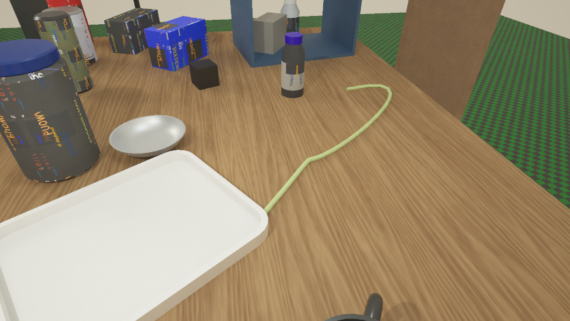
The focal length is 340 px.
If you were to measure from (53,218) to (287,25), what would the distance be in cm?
65.6

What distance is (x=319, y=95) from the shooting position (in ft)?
2.069

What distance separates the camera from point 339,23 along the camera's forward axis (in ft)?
2.733

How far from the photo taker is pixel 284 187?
411 millimetres

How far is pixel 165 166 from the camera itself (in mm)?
447

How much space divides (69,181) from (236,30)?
53.4 centimetres

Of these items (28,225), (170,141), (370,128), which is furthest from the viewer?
(370,128)

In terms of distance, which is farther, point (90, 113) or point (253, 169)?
point (90, 113)

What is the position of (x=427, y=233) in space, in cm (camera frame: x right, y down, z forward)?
(15.3, 7.8, 36.3)

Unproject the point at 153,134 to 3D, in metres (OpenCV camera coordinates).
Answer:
(-0.197, -0.039, 0.507)

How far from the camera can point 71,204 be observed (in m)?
0.383

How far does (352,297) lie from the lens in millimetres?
301

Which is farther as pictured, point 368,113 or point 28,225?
point 368,113

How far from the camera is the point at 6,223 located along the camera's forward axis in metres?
0.345

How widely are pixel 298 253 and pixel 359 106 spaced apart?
34.1 cm

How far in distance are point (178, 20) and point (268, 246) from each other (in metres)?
0.605

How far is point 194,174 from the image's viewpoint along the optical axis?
43.3 centimetres
